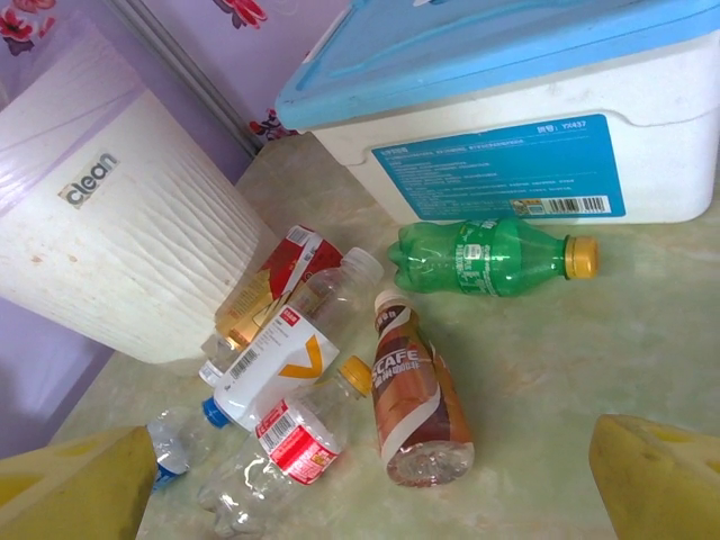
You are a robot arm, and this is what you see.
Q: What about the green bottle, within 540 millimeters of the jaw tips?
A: yes
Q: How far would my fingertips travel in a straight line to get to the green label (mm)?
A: 261 millimeters
